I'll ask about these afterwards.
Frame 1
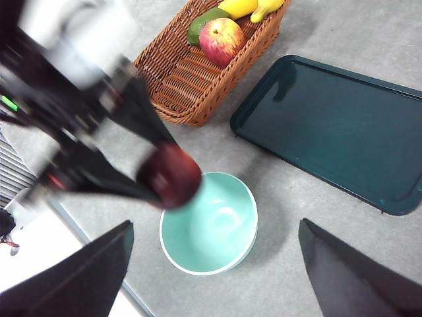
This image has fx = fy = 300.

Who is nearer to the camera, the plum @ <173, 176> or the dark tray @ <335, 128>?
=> The plum.
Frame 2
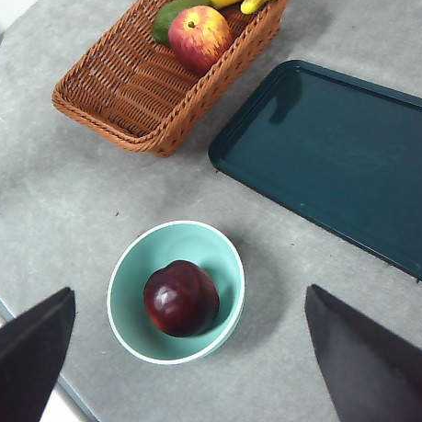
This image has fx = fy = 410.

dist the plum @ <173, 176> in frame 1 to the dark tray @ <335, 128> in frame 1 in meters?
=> Roughly 0.259 m.
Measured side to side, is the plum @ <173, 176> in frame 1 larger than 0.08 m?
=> No.
